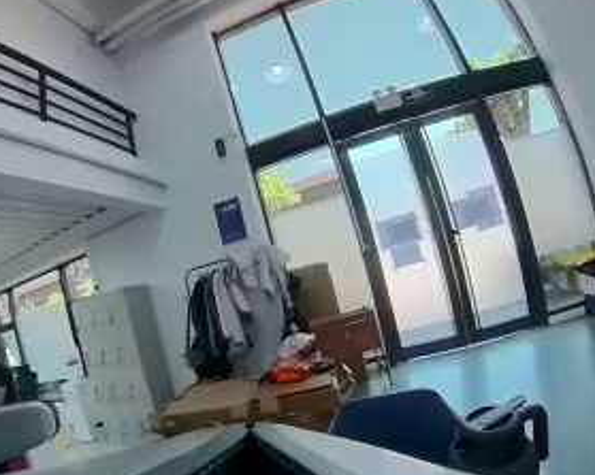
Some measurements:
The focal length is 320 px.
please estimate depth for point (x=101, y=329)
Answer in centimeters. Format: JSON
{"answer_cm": 294.1}

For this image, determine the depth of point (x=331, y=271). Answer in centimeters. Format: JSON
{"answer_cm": 320.4}

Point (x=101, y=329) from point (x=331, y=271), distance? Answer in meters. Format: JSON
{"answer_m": 2.496}

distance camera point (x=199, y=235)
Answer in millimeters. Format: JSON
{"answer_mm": 3241}

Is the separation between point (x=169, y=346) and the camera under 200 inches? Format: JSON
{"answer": true}

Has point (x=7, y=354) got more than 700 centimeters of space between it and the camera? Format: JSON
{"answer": false}

